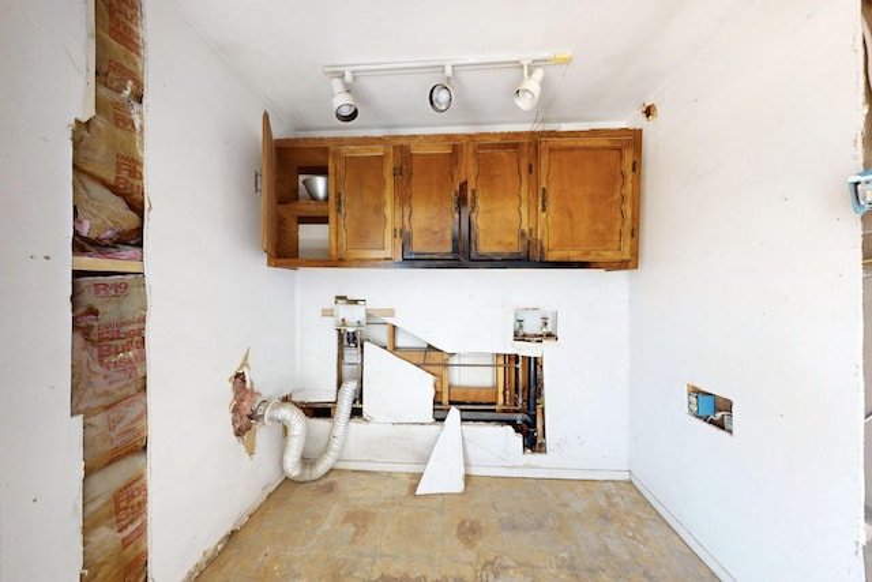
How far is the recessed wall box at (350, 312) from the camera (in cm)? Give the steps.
Edges: (345, 295), (345, 328)
Physical size ≈ 24.2 cm
Apparent size = 328 - 295 = 33 px
Focal length ≈ 320 px
Depth = focal length × physical size / apparent size = 320 × 24.2 / 33 = 234.7 cm
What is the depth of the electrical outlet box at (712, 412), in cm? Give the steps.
Edges: (687, 385), (731, 434)
Physical size ≈ 30.0 cm
Apparent size = √((731 - 687)² + (434 - 385)²) = 66 px
Depth = focal length × physical size / apparent size = 320 × 30.0 / 66 = 145.5 cm
